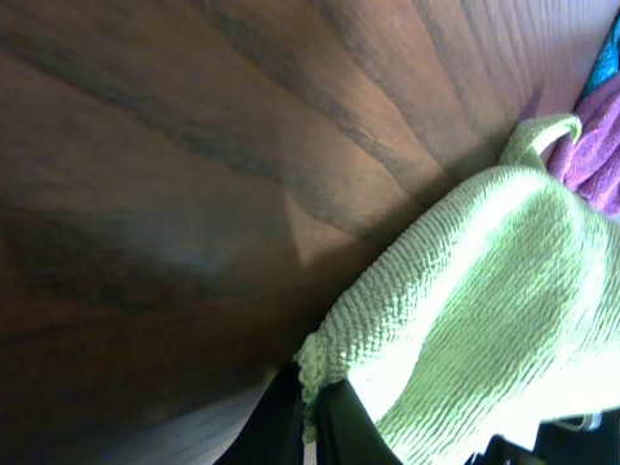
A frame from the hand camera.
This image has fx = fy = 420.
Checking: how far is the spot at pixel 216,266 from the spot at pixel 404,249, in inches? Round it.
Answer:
Approximately 3 in
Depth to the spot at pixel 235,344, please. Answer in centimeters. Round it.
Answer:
Approximately 8 cm
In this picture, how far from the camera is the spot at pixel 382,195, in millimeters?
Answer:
Approximately 108 mm
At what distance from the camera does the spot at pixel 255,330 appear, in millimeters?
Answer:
Approximately 83 mm
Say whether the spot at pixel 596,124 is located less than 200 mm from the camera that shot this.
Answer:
No
